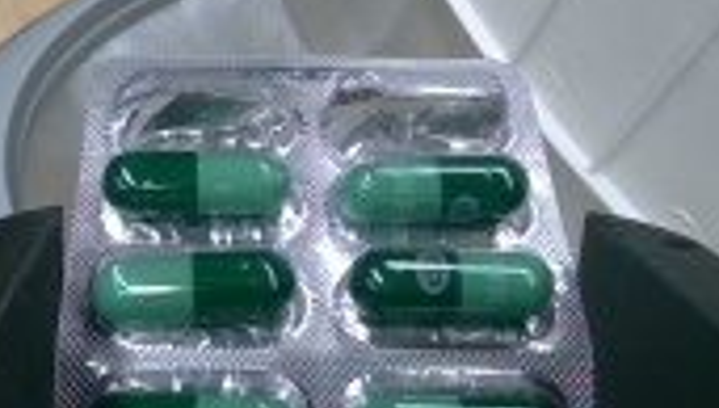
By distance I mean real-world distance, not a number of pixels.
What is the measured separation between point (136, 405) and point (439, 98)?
0.045m

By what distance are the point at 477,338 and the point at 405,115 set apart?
25 mm

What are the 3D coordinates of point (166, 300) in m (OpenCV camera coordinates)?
(-0.018, 0.009, 0.082)

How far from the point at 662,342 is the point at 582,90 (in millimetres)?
146

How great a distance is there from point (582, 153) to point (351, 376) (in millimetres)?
156

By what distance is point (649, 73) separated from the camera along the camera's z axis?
20.3 cm

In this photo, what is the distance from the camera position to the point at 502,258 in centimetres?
8.7

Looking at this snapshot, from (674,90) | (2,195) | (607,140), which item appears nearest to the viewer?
(2,195)

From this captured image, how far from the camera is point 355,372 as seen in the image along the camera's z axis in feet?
0.276

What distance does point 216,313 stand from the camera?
0.273ft

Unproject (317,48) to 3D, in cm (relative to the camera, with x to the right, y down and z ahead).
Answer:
(-1.1, -4.0, 23.7)

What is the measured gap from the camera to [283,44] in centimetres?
22.9

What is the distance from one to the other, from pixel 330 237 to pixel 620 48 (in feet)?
0.443

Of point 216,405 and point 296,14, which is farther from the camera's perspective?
point 296,14

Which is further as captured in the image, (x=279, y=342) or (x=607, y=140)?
(x=607, y=140)

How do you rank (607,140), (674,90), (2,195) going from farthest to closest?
(607,140) → (674,90) → (2,195)

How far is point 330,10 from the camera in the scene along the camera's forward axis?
0.234m

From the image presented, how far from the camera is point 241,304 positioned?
83mm

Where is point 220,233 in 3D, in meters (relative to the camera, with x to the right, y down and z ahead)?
(-0.014, 0.003, 0.089)

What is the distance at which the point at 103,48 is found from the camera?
0.669 ft

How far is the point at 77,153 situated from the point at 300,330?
0.138m

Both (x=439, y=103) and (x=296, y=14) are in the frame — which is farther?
(x=296, y=14)

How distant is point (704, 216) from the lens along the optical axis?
0.209 meters
